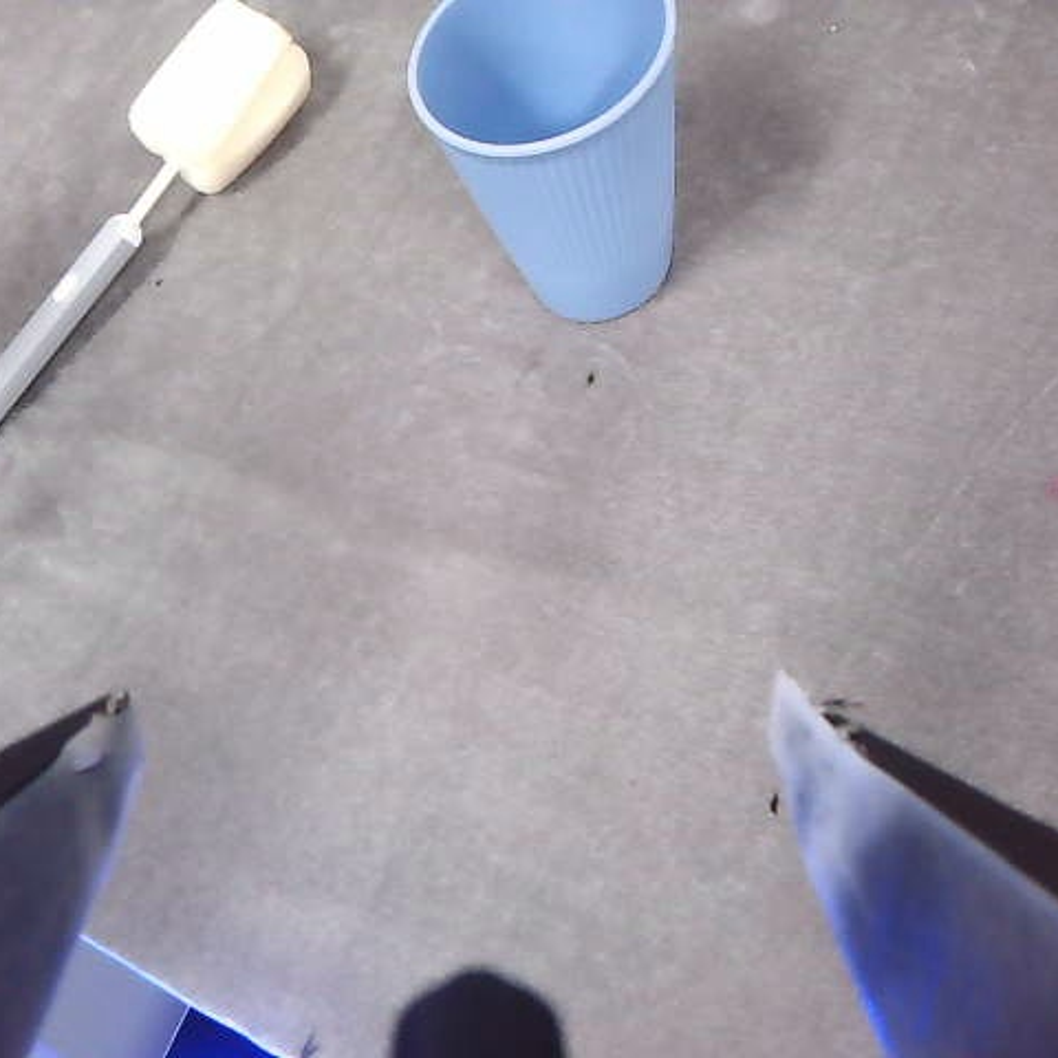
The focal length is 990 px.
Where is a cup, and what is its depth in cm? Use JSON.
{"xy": [552, 155], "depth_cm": 28.7}
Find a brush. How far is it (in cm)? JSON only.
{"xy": [104, 263], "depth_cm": 46.3}
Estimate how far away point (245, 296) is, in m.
0.44
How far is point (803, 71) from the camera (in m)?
0.40
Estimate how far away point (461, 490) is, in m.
0.37
